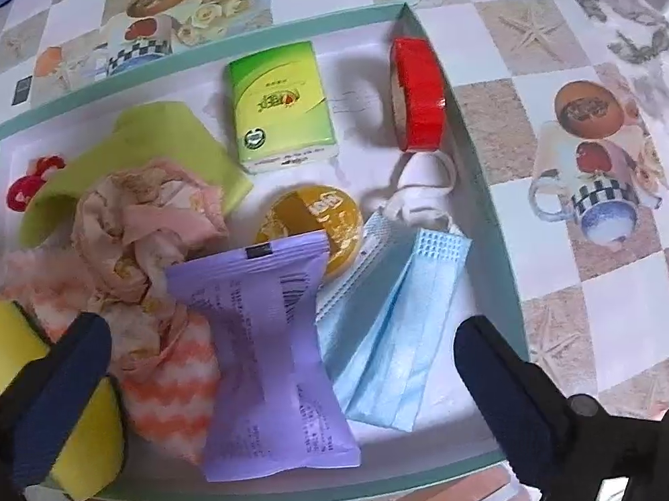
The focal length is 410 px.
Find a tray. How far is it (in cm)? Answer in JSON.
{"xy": [493, 233], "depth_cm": 16.3}
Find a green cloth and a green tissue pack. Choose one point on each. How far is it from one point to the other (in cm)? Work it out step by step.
Green cloth: pixel (151, 137), depth ≈ 22.2 cm
Green tissue pack: pixel (282, 114), depth ≈ 20.0 cm
Difference in the image plane ≈ 7.3 cm
Depth difference = 22.2 - 20.0 = 2.2 cm
Distance = √(difference in the image plane² + depth difference²) = √(7.3² + 2.2²) = 7.6 cm
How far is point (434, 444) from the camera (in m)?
0.16
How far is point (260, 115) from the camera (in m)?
0.20
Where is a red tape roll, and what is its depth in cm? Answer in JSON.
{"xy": [419, 104], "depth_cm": 15.9}
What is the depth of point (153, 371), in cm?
16.7
